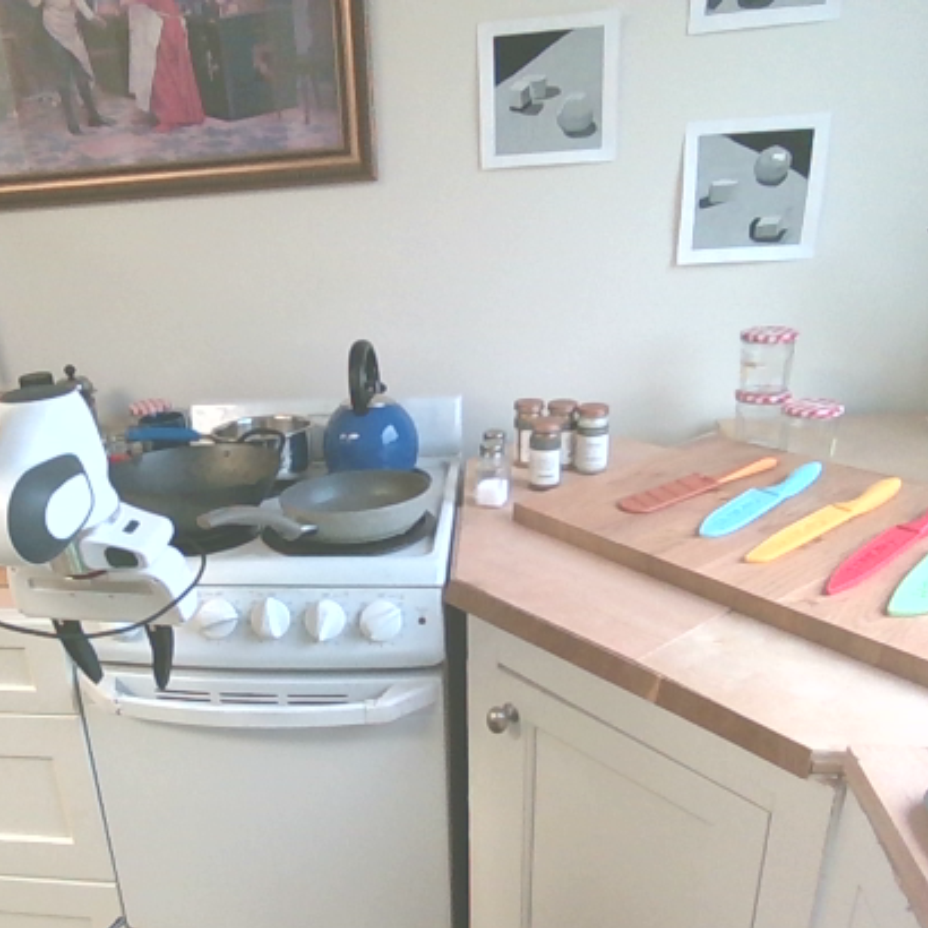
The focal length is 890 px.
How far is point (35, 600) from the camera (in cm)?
94.1
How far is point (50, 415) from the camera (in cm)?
78.3
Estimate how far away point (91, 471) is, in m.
0.828
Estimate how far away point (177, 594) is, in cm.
88.1
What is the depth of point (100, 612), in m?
0.924
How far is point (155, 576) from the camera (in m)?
0.866
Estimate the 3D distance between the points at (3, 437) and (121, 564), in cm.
16.5
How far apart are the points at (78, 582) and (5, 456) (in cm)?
19.6
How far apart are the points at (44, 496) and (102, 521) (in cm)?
11.6
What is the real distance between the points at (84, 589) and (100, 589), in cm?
1.9
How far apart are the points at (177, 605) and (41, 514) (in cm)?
19.1
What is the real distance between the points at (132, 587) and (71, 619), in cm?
10.3
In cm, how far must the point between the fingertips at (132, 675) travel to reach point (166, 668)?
5.4
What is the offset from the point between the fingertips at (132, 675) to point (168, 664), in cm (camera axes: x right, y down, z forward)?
4.5, -1.6, -2.6
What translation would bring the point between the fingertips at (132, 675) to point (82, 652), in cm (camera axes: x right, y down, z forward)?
-5.1, -2.8, -1.7
